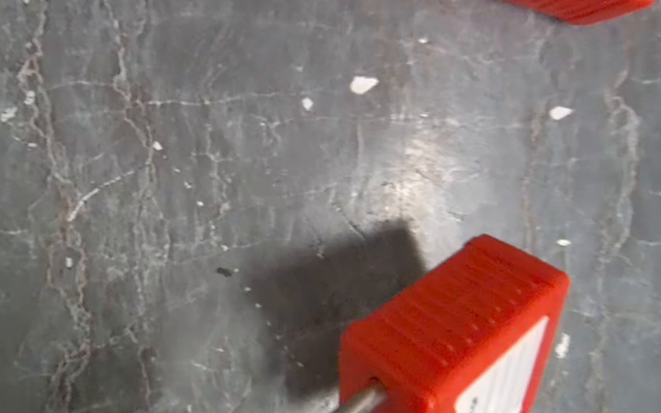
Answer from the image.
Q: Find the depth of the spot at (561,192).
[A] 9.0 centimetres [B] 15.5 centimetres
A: [B]
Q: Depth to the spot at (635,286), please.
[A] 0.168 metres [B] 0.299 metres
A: [A]
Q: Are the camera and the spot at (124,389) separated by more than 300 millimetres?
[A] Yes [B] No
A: [B]
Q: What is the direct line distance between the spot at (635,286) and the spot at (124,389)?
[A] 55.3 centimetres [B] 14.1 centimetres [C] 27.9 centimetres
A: [B]
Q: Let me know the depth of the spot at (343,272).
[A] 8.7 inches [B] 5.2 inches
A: [B]
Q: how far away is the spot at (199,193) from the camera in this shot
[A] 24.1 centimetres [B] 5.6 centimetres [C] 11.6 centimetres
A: [C]
